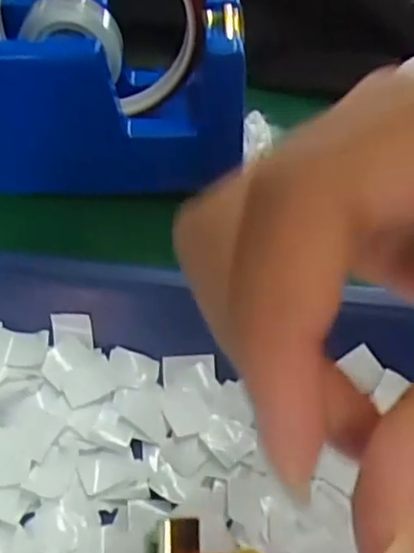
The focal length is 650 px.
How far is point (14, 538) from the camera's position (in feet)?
0.676

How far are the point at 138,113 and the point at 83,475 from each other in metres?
0.164

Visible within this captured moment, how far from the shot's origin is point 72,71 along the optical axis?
0.267 m

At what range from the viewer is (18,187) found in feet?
1.027

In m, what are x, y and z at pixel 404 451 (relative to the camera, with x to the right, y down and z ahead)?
(0.030, 0.027, 0.099)

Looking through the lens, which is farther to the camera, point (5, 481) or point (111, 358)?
point (111, 358)

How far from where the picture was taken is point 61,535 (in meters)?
0.208

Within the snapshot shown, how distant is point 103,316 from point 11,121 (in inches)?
3.97

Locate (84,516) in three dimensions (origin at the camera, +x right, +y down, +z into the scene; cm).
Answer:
(-4.1, 8.0, 21.4)

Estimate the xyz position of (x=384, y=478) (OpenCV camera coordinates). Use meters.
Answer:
(0.027, 0.030, 0.098)

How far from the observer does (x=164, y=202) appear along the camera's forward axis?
0.329 metres

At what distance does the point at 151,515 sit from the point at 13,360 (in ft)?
0.253

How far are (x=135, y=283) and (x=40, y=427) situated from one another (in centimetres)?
6.3

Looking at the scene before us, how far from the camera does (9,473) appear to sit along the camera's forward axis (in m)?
0.220

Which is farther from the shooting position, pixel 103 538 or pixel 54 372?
pixel 54 372

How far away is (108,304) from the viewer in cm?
25.1

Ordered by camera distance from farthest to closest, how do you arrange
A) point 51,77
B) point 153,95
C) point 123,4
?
point 123,4 > point 153,95 > point 51,77

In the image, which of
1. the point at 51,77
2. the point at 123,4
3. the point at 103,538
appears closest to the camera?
the point at 103,538

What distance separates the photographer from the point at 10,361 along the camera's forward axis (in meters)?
0.244

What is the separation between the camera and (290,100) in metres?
0.395

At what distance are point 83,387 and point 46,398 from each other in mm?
14

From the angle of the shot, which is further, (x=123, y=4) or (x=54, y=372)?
(x=123, y=4)
